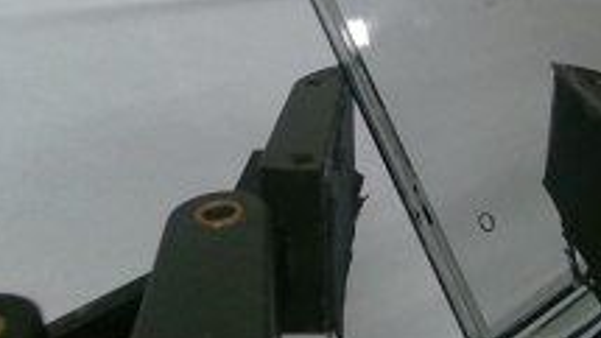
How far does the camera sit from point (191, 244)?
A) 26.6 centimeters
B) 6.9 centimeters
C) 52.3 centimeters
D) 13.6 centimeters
B) 6.9 centimeters
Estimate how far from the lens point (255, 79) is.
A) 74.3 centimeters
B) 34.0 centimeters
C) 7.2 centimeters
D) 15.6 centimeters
D) 15.6 centimeters
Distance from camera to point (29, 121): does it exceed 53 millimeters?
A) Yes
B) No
A) Yes
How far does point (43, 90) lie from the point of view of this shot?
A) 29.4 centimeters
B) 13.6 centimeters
B) 13.6 centimeters
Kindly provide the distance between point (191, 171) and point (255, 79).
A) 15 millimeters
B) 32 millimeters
B) 32 millimeters
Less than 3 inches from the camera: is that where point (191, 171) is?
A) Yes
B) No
B) No
